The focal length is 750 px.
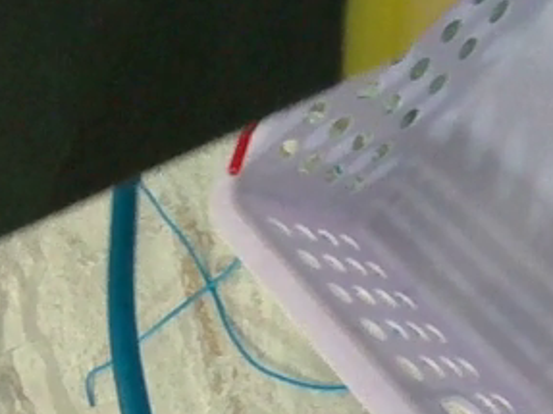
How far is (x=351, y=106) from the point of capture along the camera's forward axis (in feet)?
0.79

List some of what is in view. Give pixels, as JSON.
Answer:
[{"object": "blue cable", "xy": [137, 366]}]

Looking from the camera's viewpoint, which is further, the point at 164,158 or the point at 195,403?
the point at 195,403

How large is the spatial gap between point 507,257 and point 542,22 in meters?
0.08

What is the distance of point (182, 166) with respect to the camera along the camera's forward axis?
35.2 centimetres

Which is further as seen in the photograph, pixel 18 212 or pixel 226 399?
pixel 226 399

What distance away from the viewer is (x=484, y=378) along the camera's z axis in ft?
0.82

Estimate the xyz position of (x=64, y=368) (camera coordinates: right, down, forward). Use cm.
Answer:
(-10.8, 8.3, 37.0)

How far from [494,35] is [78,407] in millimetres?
249

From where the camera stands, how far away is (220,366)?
32.1 cm

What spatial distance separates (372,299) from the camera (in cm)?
23.9

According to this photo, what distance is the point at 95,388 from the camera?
35.7 centimetres

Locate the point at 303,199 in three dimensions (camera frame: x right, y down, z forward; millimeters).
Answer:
(8, -2, 260)

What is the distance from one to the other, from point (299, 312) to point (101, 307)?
17.9cm

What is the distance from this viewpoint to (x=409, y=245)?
288 mm

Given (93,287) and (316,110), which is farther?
(93,287)

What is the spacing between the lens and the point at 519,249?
0.873 ft
